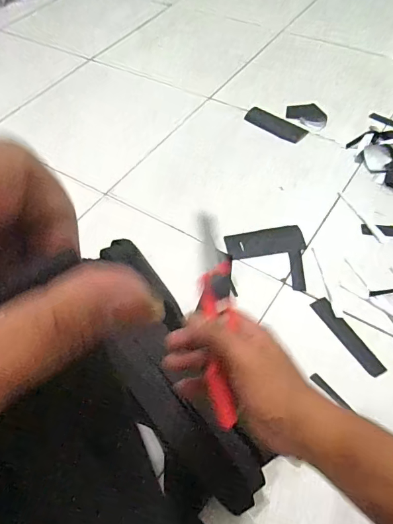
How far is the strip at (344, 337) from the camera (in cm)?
62.1
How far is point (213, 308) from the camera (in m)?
0.334
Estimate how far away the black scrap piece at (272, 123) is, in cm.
92.2
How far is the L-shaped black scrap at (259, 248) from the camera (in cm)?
71.7
